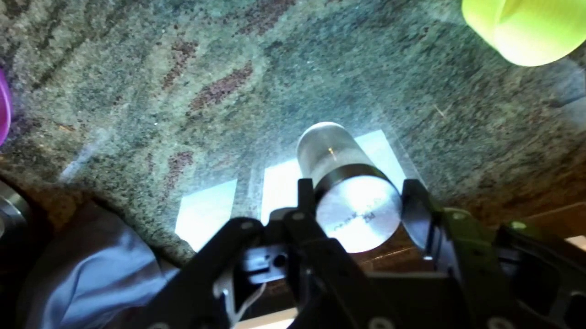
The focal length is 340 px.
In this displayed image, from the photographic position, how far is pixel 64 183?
415 mm

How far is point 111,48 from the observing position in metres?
0.325

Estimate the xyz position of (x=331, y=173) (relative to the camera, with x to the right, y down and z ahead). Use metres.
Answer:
(0.017, 0.004, 0.158)

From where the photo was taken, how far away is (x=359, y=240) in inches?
6.32

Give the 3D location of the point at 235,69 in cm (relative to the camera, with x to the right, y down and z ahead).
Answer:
(-6.1, -9.8, 34.0)

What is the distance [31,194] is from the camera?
0.422m

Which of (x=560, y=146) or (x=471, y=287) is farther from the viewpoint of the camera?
(x=560, y=146)

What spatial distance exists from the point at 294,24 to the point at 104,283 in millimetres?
390

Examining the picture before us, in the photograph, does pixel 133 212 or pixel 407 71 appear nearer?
pixel 407 71

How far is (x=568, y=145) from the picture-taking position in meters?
0.402

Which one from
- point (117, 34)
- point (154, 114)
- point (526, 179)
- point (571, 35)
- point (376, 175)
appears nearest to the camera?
point (376, 175)

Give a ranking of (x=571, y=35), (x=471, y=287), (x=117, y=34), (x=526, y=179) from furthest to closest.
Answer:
(x=526, y=179) → (x=117, y=34) → (x=571, y=35) → (x=471, y=287)

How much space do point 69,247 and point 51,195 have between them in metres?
0.086

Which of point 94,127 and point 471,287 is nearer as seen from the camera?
point 471,287

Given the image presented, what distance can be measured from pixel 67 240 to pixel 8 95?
16.8cm

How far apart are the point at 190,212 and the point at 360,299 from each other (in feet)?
1.324

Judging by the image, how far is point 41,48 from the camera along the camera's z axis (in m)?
0.323

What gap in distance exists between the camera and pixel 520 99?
0.367m

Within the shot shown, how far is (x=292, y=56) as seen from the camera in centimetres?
33.4

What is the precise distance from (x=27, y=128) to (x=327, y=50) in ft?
1.108

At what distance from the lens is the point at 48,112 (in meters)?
0.361

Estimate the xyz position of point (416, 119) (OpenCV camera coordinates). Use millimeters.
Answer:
(137, -53, 377)

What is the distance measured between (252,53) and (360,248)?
0.238 meters
